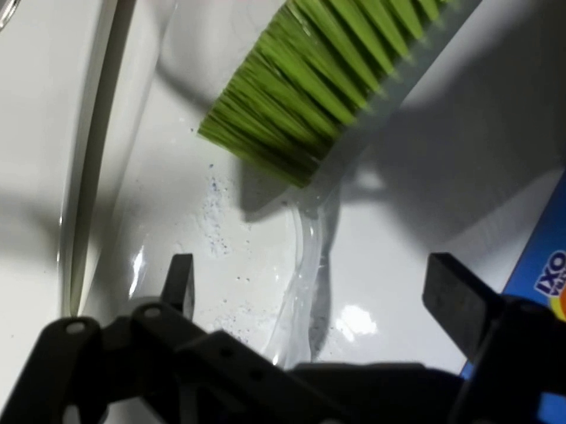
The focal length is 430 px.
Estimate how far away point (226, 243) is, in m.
0.218
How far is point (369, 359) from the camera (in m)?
0.244
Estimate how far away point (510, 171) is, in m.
0.222
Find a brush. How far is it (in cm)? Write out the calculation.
Pixel: (336, 46)
Edge pixels: (269, 25), (382, 102)
Apparent span = √((382 - 269)² + (102 - 25)²) = 137 px
Real span ≈ 5.4 cm
Depth = focal length × real span / apparent span = 430 × 5.4 / 137 = 16.9 cm
